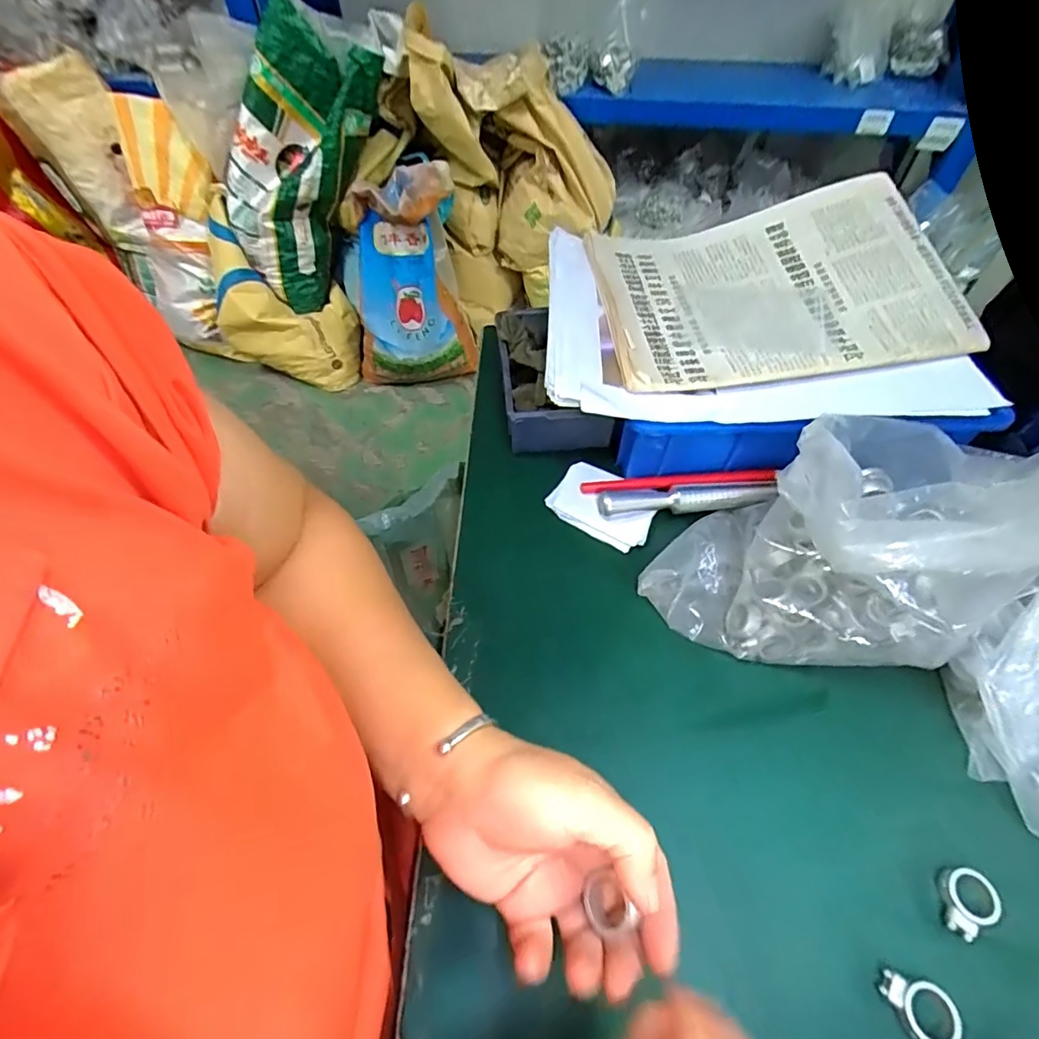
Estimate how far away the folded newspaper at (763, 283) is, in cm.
43.4
